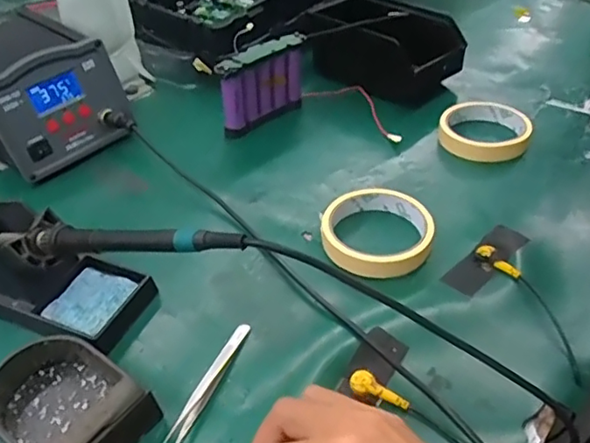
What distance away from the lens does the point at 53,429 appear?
0.368m

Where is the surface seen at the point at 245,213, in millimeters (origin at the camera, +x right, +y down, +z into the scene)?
(-44, -7, 514)

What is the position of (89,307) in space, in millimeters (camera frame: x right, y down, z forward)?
(-154, 65, 431)

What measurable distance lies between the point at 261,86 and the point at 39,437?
0.400 meters

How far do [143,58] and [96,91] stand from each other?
0.167 meters

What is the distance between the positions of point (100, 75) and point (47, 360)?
0.307 metres

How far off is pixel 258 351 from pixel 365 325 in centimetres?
7.9

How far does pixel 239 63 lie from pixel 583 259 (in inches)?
14.32

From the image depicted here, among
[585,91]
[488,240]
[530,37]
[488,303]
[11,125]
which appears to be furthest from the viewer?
[530,37]

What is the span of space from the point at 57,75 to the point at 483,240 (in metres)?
0.427

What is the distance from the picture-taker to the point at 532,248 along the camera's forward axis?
46.0 cm

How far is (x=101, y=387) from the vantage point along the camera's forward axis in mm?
389

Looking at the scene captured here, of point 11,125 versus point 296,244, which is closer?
point 296,244

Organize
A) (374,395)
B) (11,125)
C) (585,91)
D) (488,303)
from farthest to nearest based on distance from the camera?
(585,91) → (11,125) → (488,303) → (374,395)

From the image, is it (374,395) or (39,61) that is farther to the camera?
(39,61)

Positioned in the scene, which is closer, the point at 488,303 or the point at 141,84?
the point at 488,303

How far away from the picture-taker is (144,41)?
2.390 feet

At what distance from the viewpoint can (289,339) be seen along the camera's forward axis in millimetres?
411

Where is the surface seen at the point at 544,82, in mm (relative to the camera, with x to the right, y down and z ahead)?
(298, -166, 687)

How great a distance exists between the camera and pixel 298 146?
2.029ft

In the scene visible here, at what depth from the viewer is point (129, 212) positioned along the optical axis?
1.814 feet

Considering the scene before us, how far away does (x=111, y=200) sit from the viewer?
567 millimetres

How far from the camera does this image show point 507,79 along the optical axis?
70.5cm
